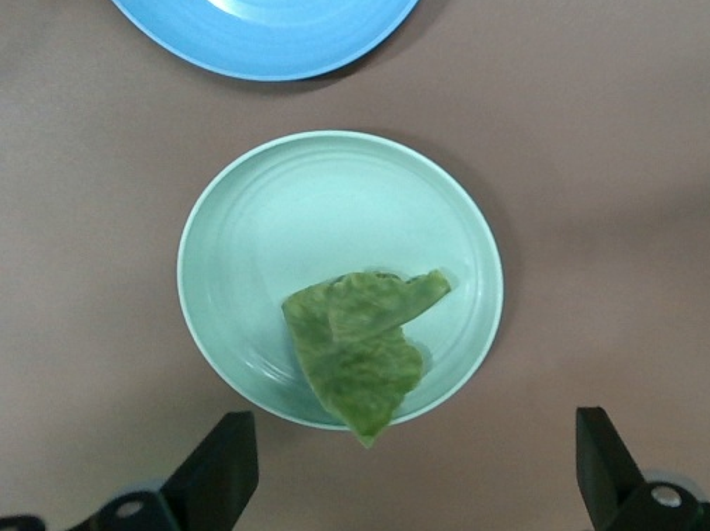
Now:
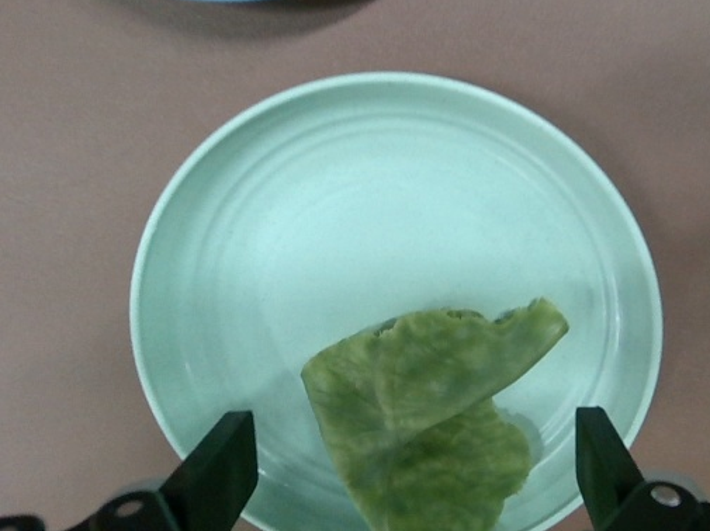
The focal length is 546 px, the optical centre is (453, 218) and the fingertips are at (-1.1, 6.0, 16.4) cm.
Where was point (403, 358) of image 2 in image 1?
[346, 300]
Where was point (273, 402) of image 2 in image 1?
[261, 323]
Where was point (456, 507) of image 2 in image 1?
[374, 394]
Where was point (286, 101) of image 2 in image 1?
[283, 143]
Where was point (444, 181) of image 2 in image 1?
[380, 193]
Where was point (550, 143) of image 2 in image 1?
[442, 180]
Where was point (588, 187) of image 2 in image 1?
[464, 207]
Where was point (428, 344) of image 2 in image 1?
[362, 293]
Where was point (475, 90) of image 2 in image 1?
[399, 146]
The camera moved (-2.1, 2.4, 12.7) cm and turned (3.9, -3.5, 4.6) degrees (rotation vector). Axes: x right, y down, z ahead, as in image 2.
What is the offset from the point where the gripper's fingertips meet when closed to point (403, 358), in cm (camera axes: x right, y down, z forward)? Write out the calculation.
Same point in image 1: (346, 300)
Lens distortion: small
With the camera's turn undone = (346, 300) rotated by (-3.9, 3.5, -4.6) degrees = (387, 344)
Parallax in x = 387 - 403 = -16 px
Pixels from centre = 387 - 453 = -66 px
Depth = (focal length × move right - pixels from centre × move ahead) / parallax = (546 × (-2.1) - (-66) × 12.7) / (-16) = (-1146.6 - (-838.2)) / (-16) = -308.4 / (-16) = 19.3 cm
Right of the camera = (x - centre x) × depth / focal length = (403 - 453) × 19.3 / 546 = -1.8 cm
Down from the camera = (y - centre y) × depth / focal length = (358 - 218) × 19.3 / 546 = 4.9 cm
Offset = (right, down, depth) - fingertips = (-1.8, 4.9, 19.3) - (-1.1, 6.0, 16.4) = (-0.7, -1.1, 2.9) cm
Between the fingers? no
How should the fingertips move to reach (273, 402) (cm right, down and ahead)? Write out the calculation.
Same point in image 1: (261, 323)
Lens distortion: small
With the camera's turn undone = (261, 323) rotated by (-3.9, 3.5, -4.6) degrees = (305, 374)
Parallax in x = 305 - 273 = 32 px
Pixels from centre = 305 - 453 = -148 px
Depth = (focal length × move right - pixels from centre × move ahead) / parallax = (546 × (-2.1) - (-148) × 12.7) / 32 = (-1146.6 - (-1879.6)) / 32 = 733 / 32 = 22.9 cm
Right of the camera = (x - centre x) × depth / focal length = (273 - 453) × 22.9 / 546 = -7.5 cm
Down from the camera = (y - centre y) × depth / focal length = (402 - 218) × 22.9 / 546 = 7.7 cm
Offset = (right, down, depth) - fingertips = (-7.5, 7.7, 22.9) - (-1.1, 6.0, 16.4) = (-6.4, 1.7, 6.5) cm
Between the fingers? no
